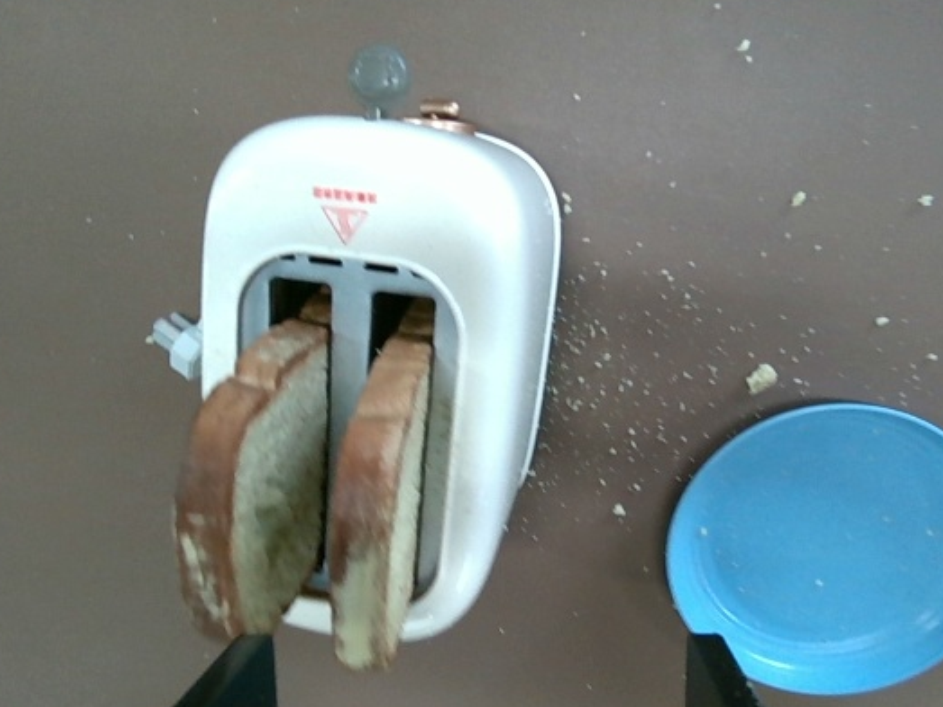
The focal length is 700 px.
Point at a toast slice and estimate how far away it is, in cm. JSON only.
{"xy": [374, 507], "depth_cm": 20.8}
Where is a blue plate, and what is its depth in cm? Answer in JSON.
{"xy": [839, 543], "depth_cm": 43.9}
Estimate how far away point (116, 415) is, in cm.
47.7
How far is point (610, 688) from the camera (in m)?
0.50
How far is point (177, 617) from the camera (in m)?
0.52
